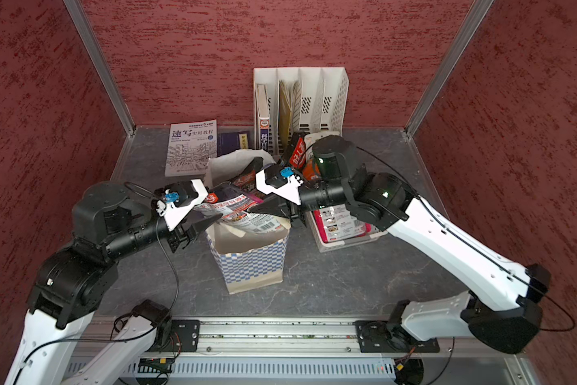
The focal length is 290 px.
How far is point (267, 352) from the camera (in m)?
0.75
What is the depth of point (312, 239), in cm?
92.4
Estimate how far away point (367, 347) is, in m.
0.74
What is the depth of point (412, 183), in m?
1.07
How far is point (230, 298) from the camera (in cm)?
81.5
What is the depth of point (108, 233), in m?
0.41
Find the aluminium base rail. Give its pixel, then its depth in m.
(221, 338), 0.765 m
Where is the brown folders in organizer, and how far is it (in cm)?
(289, 103), 98.6 cm
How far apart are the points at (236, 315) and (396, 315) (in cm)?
40.0
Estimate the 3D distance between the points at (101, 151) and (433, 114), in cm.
125.0
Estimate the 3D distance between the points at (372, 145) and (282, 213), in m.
0.77
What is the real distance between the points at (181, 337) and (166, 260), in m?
0.22
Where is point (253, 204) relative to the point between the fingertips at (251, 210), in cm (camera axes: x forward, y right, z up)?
-1.6, 0.4, 1.6
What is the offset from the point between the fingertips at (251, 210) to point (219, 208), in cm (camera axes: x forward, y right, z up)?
-2.3, -5.9, 0.9
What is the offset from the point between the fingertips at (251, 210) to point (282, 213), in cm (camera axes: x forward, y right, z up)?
-3.2, 6.0, 0.1
